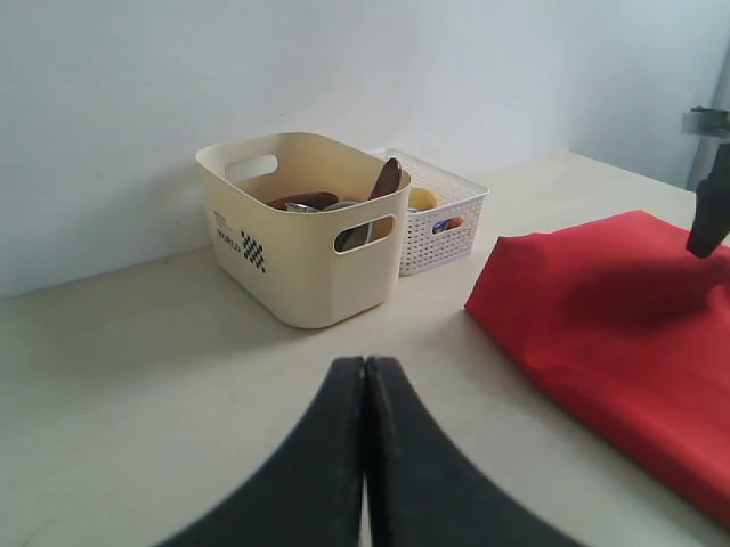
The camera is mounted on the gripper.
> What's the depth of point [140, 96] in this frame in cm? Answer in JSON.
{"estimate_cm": 63.6}
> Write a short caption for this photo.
Two storage bins and a red cloth on a table
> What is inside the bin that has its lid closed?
Neither bin is closed; both are open.
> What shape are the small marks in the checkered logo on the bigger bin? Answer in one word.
Squares
